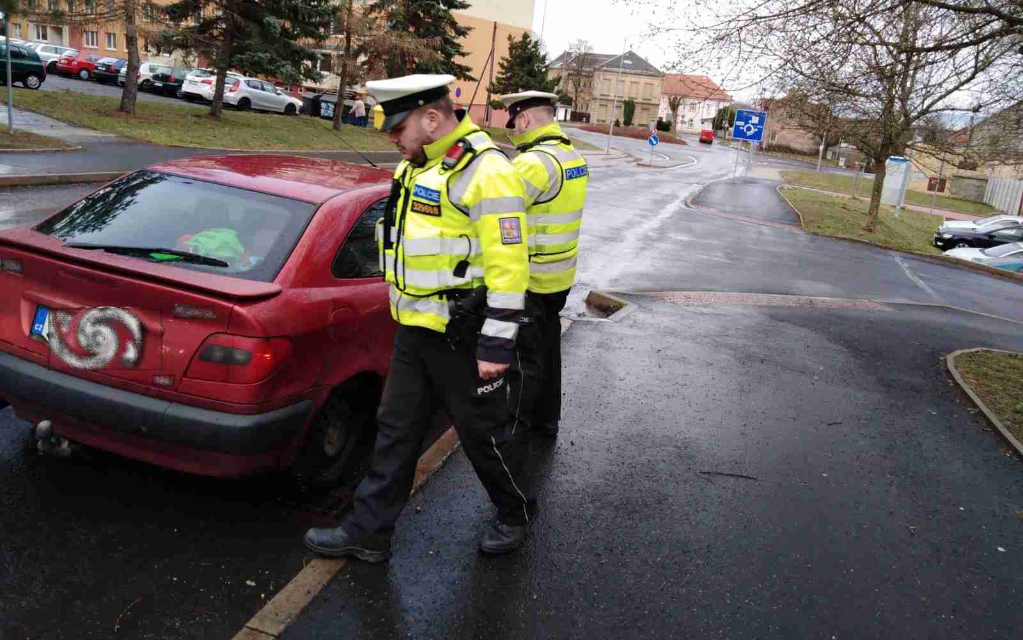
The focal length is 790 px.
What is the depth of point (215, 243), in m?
3.648
